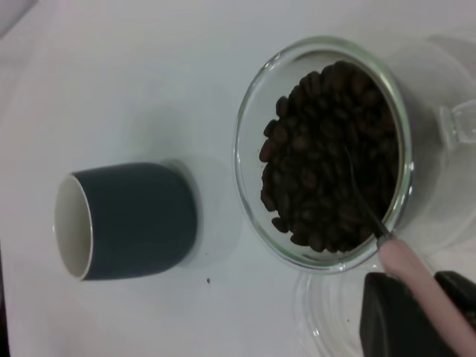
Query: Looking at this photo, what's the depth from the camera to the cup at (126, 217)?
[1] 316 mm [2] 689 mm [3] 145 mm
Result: [1]
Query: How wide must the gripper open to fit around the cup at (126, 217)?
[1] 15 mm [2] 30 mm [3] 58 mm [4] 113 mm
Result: [4]
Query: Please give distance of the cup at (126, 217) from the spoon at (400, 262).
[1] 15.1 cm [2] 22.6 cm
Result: [2]
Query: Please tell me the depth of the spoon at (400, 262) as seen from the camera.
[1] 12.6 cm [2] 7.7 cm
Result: [1]
